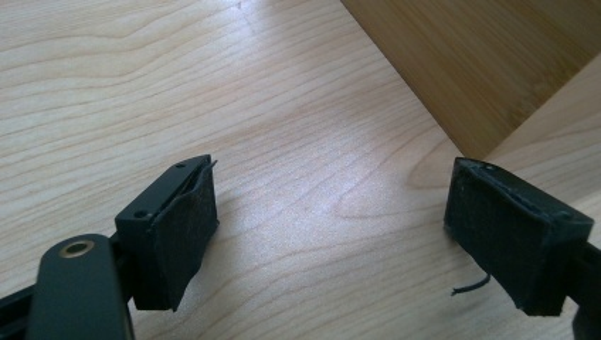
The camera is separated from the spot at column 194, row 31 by 5.7 in.
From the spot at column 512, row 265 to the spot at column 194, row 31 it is 5.9 in.
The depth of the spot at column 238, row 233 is 4.0 in.
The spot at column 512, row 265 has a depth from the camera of 2.7 in.
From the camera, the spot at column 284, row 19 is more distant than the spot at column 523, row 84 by 2.5 in.
